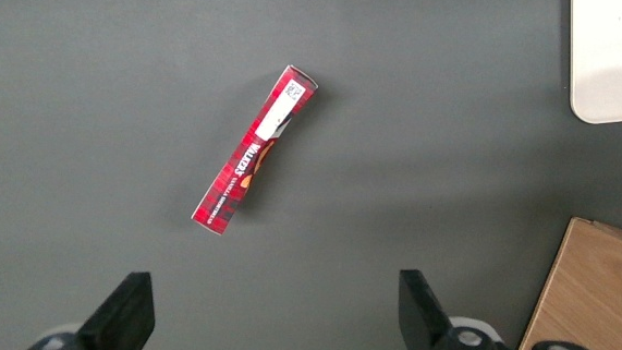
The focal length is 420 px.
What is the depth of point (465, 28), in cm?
54.6
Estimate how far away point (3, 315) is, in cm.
59.7
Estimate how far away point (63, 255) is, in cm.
58.6
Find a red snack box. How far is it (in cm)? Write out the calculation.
Location: (255, 163)
Edge pixels: (204, 226), (304, 74)
Span in the image = √((304 - 204)² + (226 - 74)²) = 182 px
Real span ≈ 21.6 cm
Depth = focal length × real span / span in the image = 420 × 21.6 / 182 = 49.8 cm
